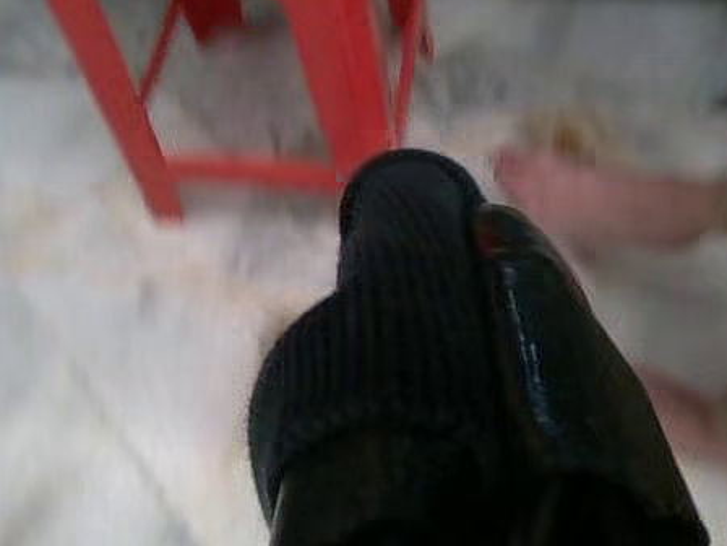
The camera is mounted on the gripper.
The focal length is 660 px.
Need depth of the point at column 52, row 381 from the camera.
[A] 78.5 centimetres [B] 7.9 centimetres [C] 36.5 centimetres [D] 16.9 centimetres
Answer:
A
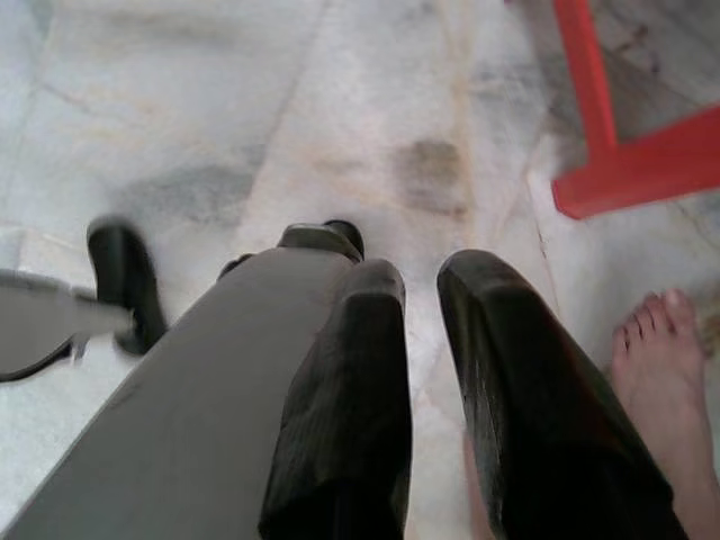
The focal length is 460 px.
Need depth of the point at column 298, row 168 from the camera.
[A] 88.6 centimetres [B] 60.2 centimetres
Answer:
B
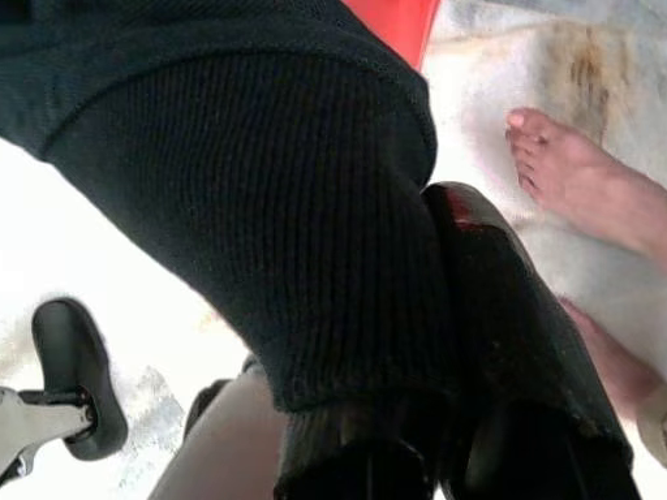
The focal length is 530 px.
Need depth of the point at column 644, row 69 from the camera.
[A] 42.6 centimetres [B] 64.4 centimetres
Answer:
B
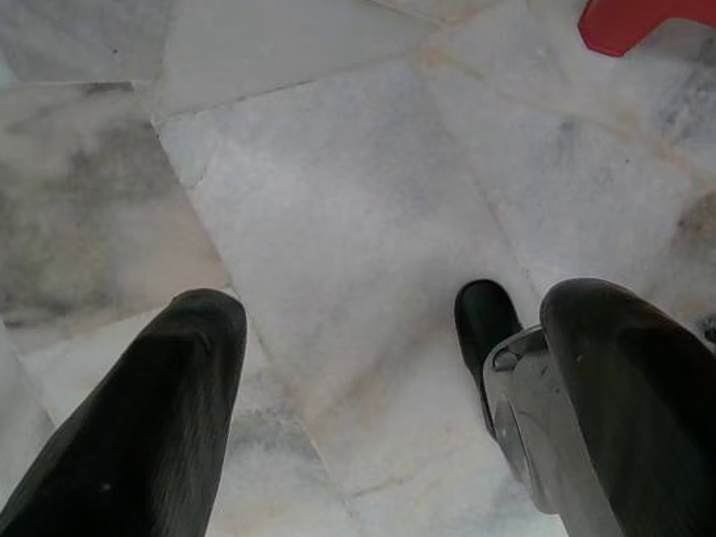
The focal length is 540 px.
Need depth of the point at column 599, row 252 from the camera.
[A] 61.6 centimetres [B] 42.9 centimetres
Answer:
A
